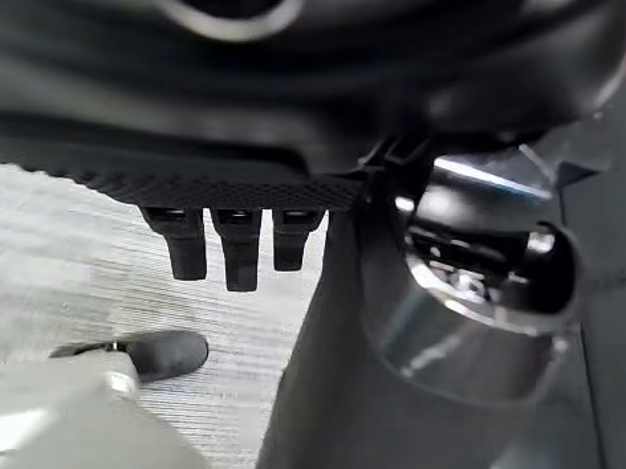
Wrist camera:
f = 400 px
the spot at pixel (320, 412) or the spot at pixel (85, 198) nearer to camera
Looks like the spot at pixel (320, 412).
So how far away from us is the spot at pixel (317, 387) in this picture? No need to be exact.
8 cm.
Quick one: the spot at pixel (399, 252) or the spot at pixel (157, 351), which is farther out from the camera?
The spot at pixel (157, 351), it's more distant.
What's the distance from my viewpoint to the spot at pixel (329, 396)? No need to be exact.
Looks like 8 cm.
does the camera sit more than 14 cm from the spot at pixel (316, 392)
no
